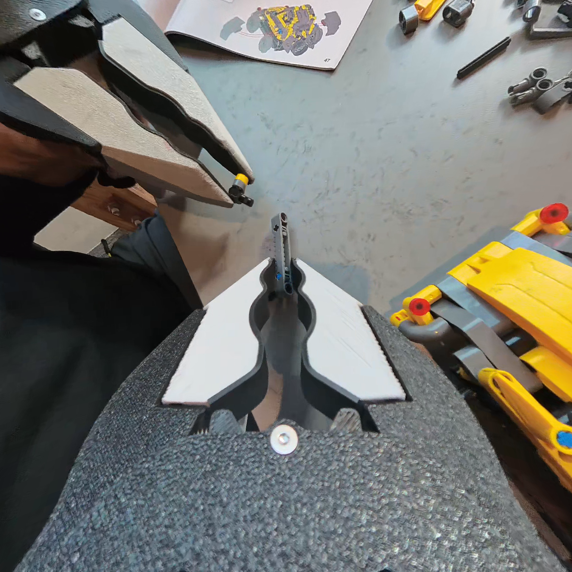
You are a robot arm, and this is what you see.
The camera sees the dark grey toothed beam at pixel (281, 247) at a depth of 5.7 in.
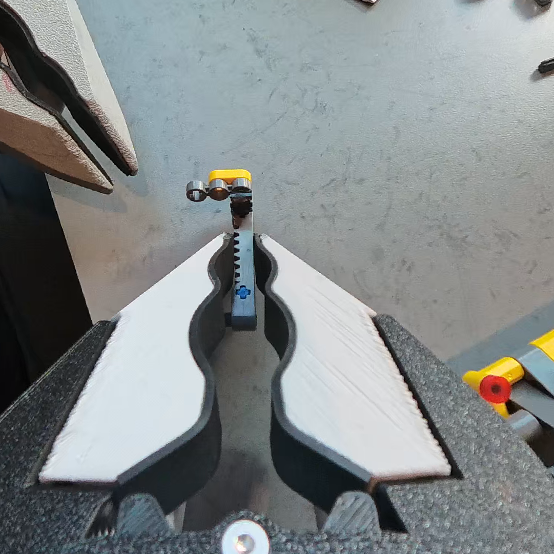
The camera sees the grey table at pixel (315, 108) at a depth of 7.2 in.
